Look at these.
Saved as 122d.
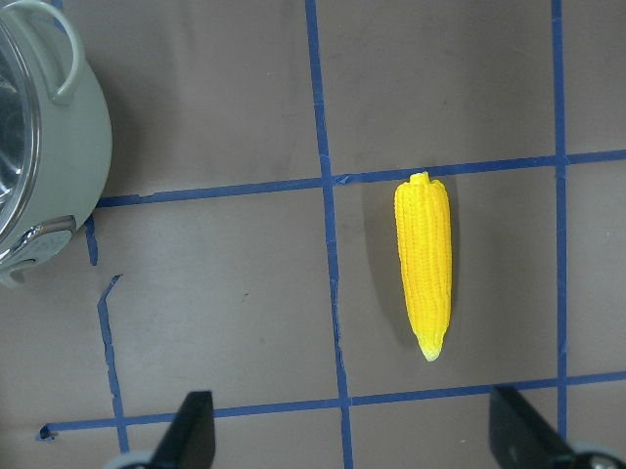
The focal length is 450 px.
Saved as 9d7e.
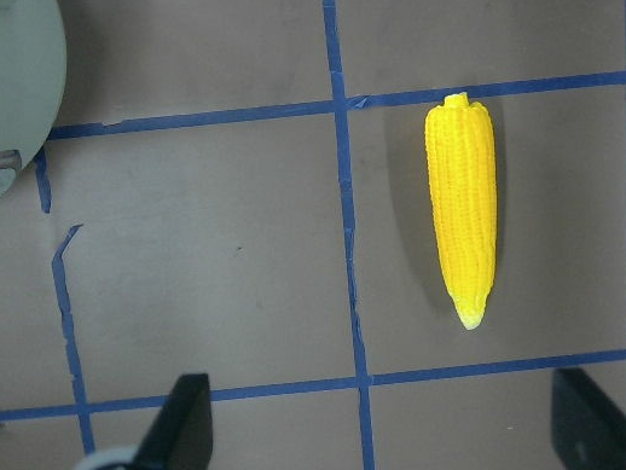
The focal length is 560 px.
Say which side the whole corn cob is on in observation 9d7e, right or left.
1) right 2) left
1
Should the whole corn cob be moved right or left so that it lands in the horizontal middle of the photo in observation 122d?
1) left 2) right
1
